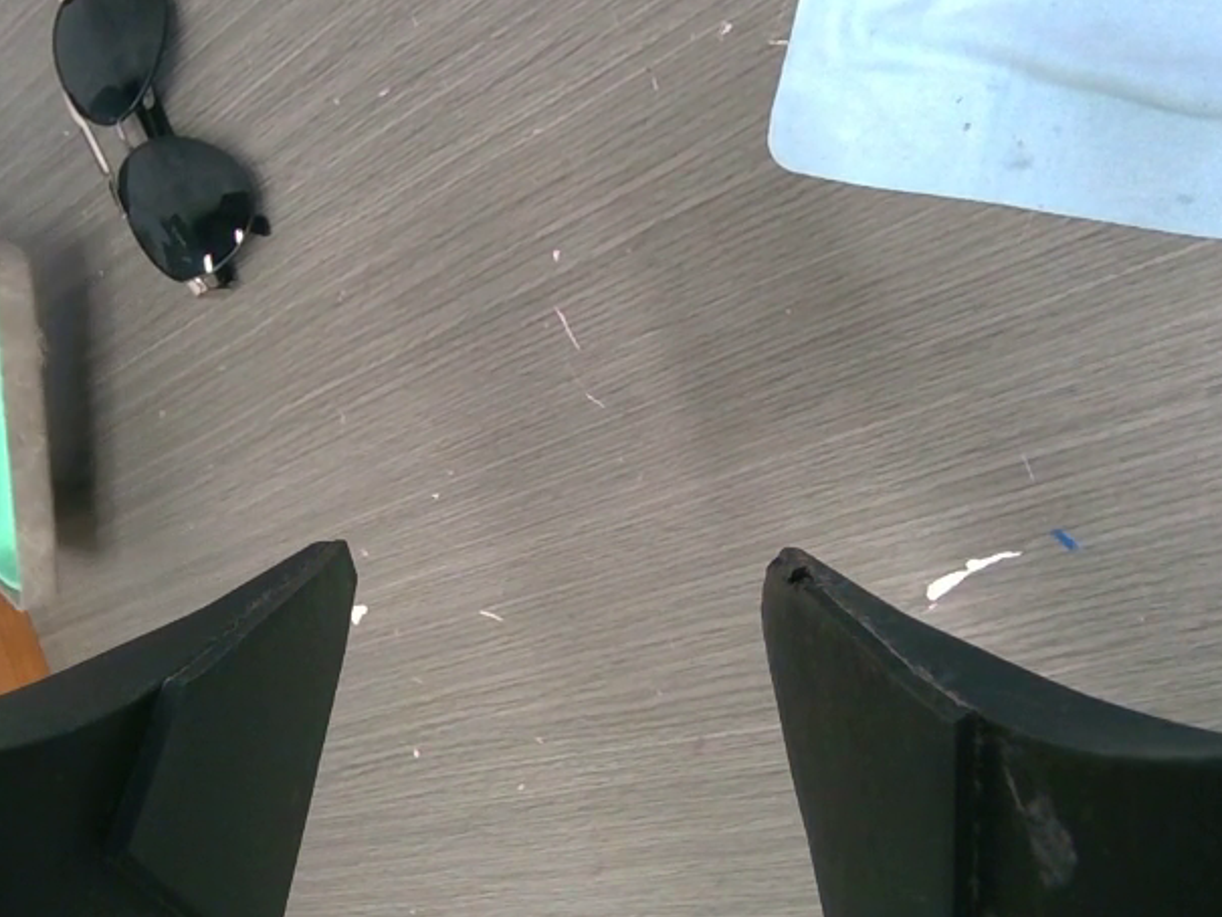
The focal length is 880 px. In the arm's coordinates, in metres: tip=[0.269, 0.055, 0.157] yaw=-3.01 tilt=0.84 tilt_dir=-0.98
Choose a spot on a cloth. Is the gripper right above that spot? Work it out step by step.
Cloth: pixel (1122, 93)
Going straight down, the gripper lands at: (759, 456)
Gap right in the image ≈ 0.092 m
Gap up in the image ≈ 0.100 m
Image right, in the arm's axes = (cos(yaw), sin(yaw)) = (cos(-3.01), sin(-3.01)) = (-0.991, -0.131)
Image up, in the arm's axes = (-sin(yaw), cos(yaw)) = (0.131, -0.991)
Move = gap right * image right + gap up * image up = 0.092 * (-0.991, -0.131) + 0.100 * (0.131, -0.991) = (-0.078, -0.111) m
New position = tip + move = (0.269, 0.055) + (-0.078, -0.111) = (0.191, -0.056) m
Length of the move = sqrt((-0.078)^2 + (-0.111)^2) = 0.136 m
Lined up (within 0.02 m)? 0.136 >= 0.02, so no
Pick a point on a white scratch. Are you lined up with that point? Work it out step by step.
White scratch: pixel (950, 580)
Going straight down, the gripper lands at: (759, 456)
Gap right in the image ≈ 0.059 m
Gap up in the image ≈ -0.035 m
Image right, in the arm's axes = (cos(yaw), sin(yaw)) = (cos(-3.01), sin(-3.01)) = (-0.991, -0.131)
Image up, in the arm's axes = (-sin(yaw), cos(yaw)) = (0.131, -0.991)
Move = gap right * image right + gap up * image up = 0.059 * (-0.991, -0.131) + (-0.035) * (0.131, -0.991) = (-0.063, 0.027) m
New position = tip + move = (0.269, 0.055) + (-0.063, 0.027) = (0.206, 0.082) m
Length of the move = sqrt((-0.063)^2 + 0.027^2) = 0.069 m
Lined up (within 0.02 m)? 0.069 >= 0.02, so no
